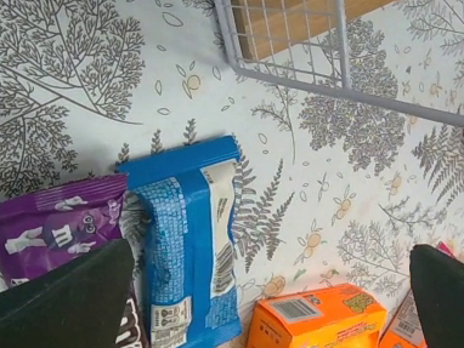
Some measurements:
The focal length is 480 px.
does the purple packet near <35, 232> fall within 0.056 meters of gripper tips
no

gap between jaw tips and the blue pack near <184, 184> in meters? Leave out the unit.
0.098

